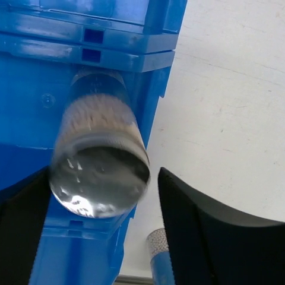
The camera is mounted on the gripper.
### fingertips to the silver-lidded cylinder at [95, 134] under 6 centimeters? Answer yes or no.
yes

